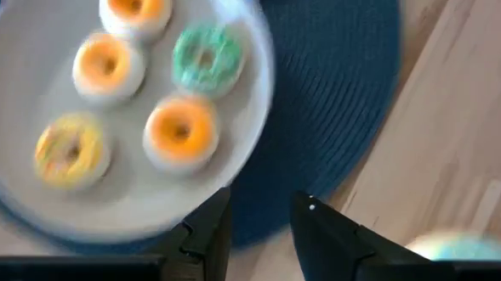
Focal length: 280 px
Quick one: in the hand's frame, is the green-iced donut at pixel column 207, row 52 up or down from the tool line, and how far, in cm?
up: 5.8cm

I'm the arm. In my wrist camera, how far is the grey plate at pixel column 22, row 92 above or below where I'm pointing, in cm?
up: 3.1cm

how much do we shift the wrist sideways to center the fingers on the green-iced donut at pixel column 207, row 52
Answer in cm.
left: 3.2cm

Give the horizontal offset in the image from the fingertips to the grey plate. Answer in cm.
left: 16.9cm

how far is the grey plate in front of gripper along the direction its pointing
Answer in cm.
~10.4cm

